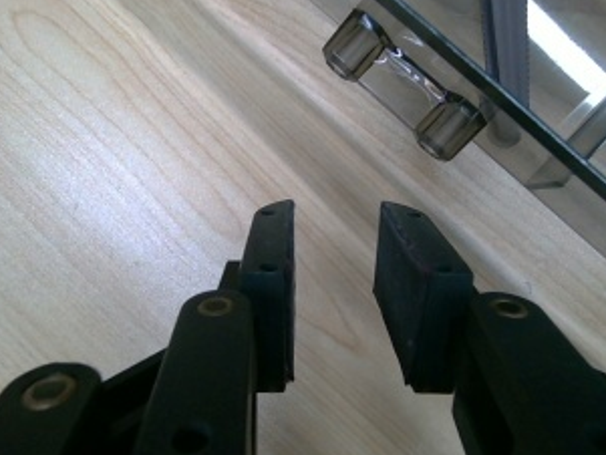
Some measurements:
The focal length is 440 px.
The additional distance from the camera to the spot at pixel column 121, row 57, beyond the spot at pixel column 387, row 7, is 62 mm.
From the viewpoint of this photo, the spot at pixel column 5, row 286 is 140 mm away.
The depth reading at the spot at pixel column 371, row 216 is 133 mm.
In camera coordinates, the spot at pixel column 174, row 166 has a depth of 137 mm.
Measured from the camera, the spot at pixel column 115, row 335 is 138 mm away.
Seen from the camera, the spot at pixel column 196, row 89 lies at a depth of 136 mm.
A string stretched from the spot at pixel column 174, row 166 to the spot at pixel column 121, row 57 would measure 39 mm.
